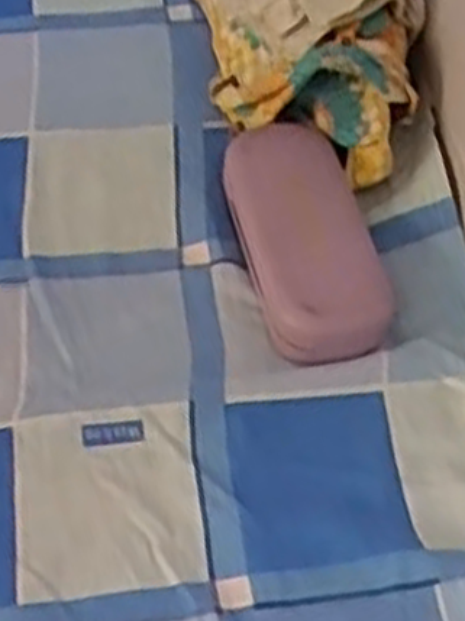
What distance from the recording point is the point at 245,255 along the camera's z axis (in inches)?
24.83

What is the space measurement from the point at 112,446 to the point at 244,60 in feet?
0.84

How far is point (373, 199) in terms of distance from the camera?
0.67m

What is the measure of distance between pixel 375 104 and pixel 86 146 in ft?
0.59

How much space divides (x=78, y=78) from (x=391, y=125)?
219mm

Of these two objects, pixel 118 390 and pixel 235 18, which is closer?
pixel 118 390

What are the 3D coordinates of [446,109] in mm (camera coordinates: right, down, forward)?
(126, -118, 661)

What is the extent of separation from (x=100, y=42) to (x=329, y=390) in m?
0.30

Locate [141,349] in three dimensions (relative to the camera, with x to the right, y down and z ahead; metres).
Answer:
(-0.048, 0.021, 0.609)

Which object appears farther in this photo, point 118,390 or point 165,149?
point 165,149

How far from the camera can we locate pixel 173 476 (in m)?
0.56

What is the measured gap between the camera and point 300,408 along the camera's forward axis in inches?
23.05

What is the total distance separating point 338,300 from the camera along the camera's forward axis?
57.4cm

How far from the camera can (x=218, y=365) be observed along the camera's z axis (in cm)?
59.8

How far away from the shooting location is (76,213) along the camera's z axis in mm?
692

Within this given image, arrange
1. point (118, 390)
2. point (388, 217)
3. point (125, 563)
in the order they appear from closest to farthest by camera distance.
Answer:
point (125, 563), point (118, 390), point (388, 217)

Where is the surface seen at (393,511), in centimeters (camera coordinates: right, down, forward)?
(7.9, 9.9, 55.0)

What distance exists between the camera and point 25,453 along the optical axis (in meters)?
0.57

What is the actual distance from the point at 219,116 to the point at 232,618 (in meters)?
0.33

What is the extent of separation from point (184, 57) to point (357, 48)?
6.44 inches

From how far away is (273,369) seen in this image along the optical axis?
594 millimetres

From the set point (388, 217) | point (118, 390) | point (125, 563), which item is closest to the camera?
point (125, 563)

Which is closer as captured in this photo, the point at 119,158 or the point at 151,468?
the point at 151,468
